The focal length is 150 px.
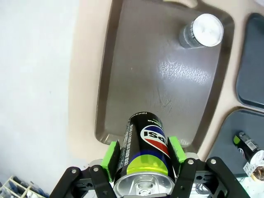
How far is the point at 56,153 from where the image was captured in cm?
126.5

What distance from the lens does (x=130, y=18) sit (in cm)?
29.3

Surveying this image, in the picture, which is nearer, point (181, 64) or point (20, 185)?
point (181, 64)

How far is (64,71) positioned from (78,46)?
0.249ft

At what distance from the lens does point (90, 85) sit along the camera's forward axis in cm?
35.9

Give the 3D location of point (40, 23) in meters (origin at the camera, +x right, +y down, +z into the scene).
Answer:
(-0.256, -0.225, 0.302)

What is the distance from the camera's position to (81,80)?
356mm

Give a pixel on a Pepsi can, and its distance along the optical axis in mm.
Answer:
(146, 142), 122 mm

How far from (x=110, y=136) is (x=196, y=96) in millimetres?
248

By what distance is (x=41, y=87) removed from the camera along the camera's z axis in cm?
37.1

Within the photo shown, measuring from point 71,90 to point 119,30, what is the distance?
0.19 metres

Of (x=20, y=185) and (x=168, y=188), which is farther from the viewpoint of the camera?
(x=20, y=185)

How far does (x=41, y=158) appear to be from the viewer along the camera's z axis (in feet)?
4.35

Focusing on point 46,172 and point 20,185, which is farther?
point 20,185

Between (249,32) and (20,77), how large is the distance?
67.4 centimetres

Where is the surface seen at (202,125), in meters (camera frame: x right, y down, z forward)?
(0.179, 0.052, 0.368)

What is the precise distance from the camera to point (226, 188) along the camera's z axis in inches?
2.58

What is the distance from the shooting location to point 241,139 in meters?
0.35
